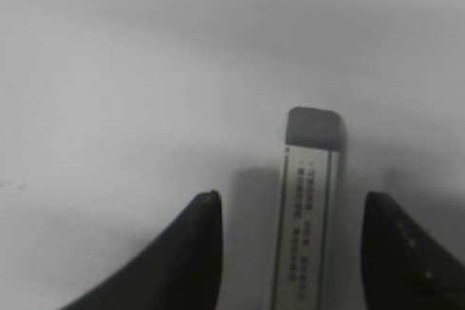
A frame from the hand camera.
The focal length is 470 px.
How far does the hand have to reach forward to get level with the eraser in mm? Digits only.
6
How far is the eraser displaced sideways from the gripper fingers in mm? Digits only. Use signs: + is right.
4
